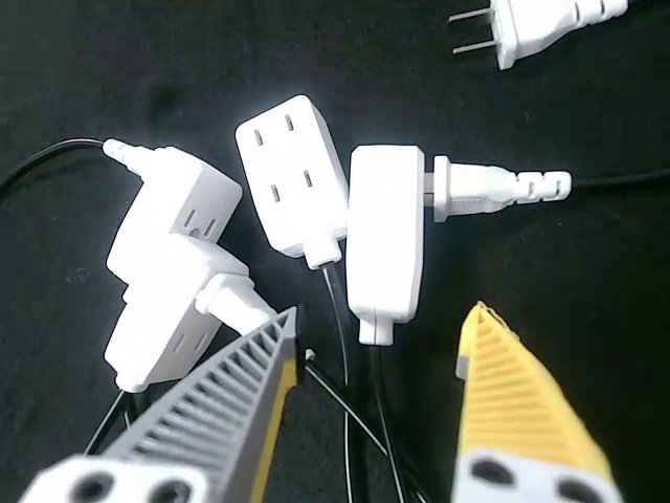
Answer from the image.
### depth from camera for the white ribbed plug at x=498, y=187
about 13.4 centimeters

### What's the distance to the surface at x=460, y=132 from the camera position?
about 16.1 centimeters

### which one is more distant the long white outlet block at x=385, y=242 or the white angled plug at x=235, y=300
the white angled plug

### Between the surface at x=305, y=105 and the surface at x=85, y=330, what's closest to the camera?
the surface at x=305, y=105

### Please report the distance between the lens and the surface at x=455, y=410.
about 14.1 centimeters

